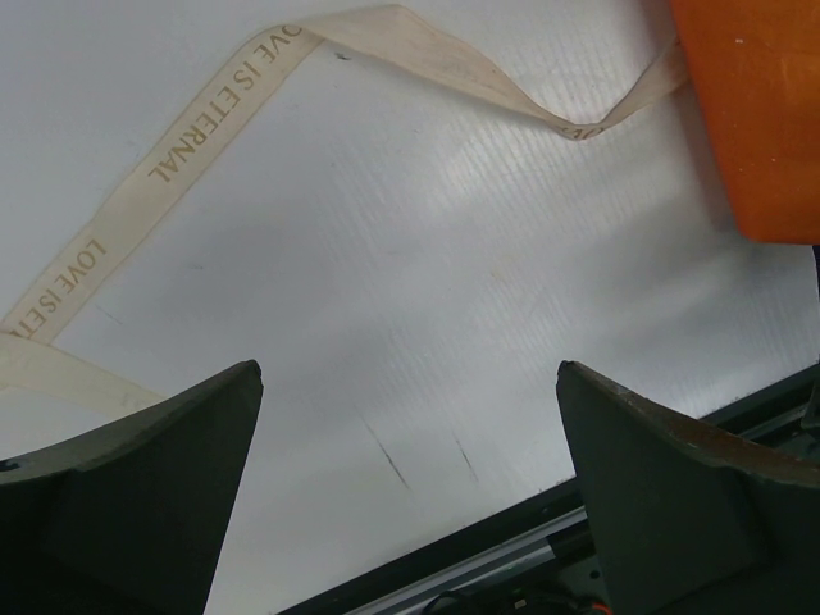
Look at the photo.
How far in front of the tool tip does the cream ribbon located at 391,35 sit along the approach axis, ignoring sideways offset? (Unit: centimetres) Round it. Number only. 17
